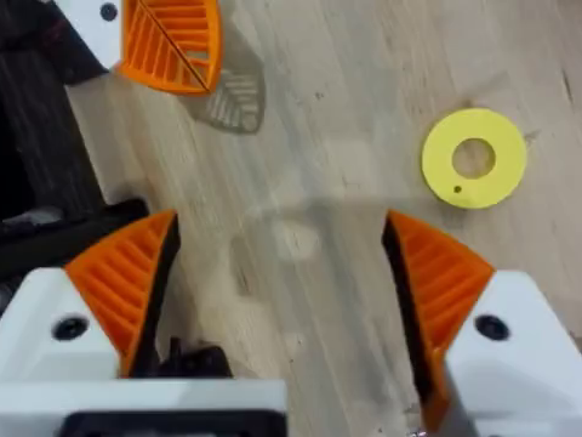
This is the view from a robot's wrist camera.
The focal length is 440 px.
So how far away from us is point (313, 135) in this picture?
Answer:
429 millimetres.
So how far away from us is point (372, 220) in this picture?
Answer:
432 millimetres.
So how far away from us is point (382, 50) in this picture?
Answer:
417 millimetres.
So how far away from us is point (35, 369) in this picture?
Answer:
106 millimetres.
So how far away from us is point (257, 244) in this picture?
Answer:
443 millimetres.
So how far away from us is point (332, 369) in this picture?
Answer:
448 millimetres.
